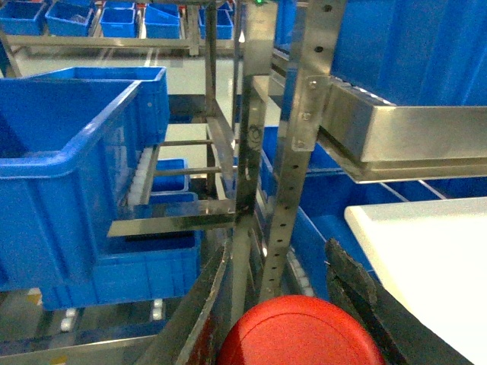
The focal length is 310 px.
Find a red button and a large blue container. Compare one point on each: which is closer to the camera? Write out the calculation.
Red button: at (300, 334), depth: about 6.7 cm
Large blue container: at (62, 175), depth: about 31.0 cm
Compare the depths: 6.7 < 31.0
Answer: red button
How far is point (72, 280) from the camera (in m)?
0.380
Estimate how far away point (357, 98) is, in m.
0.411
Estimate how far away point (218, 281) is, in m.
0.077
